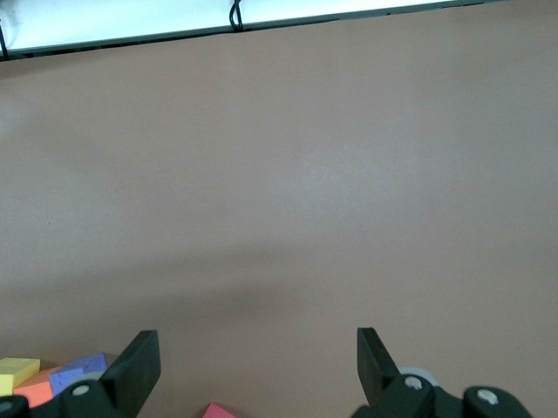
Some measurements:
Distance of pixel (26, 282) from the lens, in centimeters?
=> 60.8 centimeters
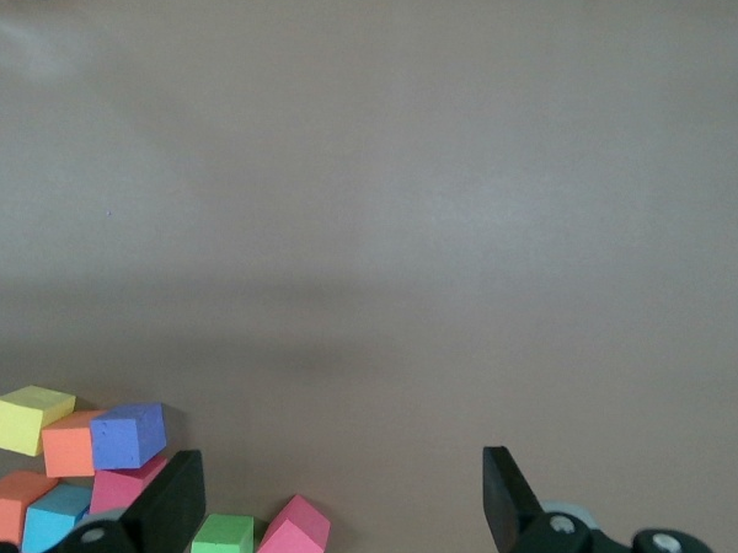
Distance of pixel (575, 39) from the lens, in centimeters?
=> 55.8 centimeters
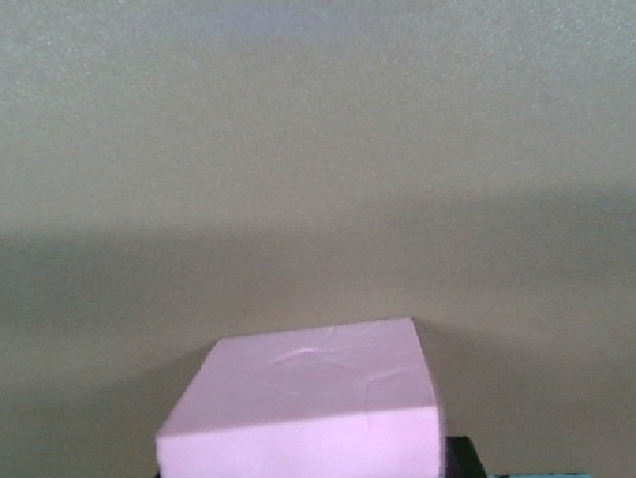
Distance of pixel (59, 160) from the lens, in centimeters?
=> 16.5 centimeters
